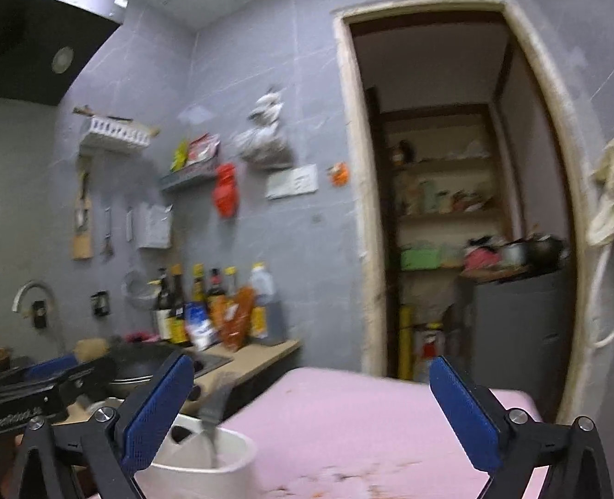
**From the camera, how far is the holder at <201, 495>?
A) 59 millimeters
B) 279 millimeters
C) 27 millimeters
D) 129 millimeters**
D

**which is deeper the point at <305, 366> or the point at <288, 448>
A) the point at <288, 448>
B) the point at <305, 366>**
B

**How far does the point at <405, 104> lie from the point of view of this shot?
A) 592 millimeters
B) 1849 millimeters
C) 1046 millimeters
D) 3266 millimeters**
B

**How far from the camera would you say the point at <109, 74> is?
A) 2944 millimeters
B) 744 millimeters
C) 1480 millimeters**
B

